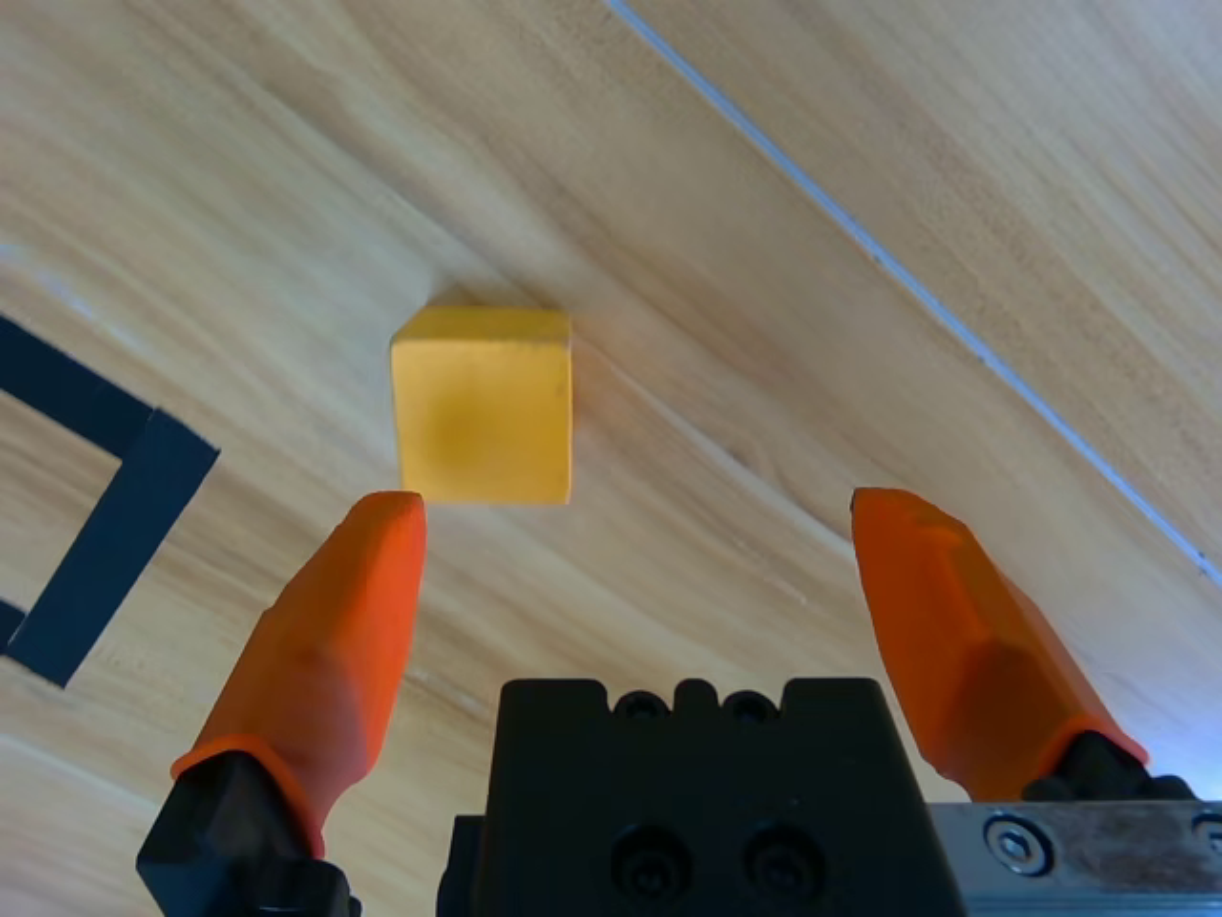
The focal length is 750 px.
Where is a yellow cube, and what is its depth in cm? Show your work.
Pixel: (482, 402)
Edges: (394, 404), (571, 404)
Span in pixels = 571 − 394 = 177 px
Actual span ≈ 3.9 cm
Depth = focal length × actual span ÷ span in pixels = 750 × 3.9 ÷ 177 = 16.5 cm
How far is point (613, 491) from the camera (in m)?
0.22
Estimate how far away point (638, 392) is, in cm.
20.7
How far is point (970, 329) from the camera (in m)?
0.20
